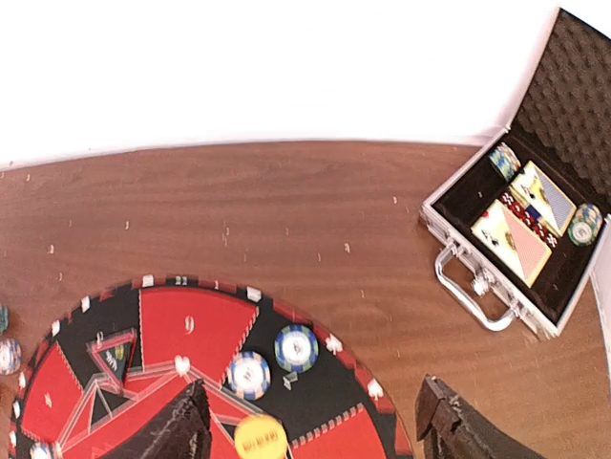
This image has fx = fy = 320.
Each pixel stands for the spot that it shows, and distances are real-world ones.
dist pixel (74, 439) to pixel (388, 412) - 13.4 inches
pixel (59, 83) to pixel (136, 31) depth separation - 1.9 inches
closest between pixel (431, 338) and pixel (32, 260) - Pixel (431, 338)
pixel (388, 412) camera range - 10.2 inches
